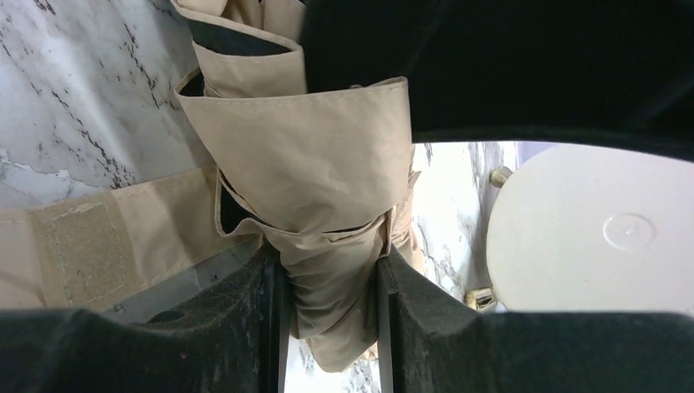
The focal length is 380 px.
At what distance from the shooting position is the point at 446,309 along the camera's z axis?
0.248 ft

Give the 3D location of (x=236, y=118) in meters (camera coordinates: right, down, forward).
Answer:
(-0.026, -0.018, 0.089)

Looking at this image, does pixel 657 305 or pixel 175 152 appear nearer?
pixel 175 152

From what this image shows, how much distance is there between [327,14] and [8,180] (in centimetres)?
8.0

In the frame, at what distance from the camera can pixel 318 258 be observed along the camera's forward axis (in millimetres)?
107

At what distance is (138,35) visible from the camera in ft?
0.352

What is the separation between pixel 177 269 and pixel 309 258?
46 millimetres

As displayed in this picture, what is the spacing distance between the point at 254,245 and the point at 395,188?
2.89 inches

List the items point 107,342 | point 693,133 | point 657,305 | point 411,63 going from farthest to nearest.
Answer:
1. point 657,305
2. point 411,63
3. point 693,133
4. point 107,342

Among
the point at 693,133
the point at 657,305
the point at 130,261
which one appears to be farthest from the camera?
the point at 657,305

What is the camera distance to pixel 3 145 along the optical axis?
84 millimetres

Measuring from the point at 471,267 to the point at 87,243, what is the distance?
0.362 metres

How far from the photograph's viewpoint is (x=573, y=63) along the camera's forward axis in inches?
2.74

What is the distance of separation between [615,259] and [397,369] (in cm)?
32.6

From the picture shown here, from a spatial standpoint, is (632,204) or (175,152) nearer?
(175,152)

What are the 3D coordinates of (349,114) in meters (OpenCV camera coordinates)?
(0.000, -0.018, 0.085)

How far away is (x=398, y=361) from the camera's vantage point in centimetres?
7.7

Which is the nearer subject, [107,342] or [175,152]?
[107,342]

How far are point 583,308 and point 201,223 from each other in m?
0.319

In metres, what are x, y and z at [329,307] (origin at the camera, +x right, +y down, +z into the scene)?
(-0.005, 0.035, 0.121)

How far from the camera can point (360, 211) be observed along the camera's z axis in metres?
0.097

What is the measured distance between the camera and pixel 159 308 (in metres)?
0.116

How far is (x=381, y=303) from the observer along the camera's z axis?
0.113 m
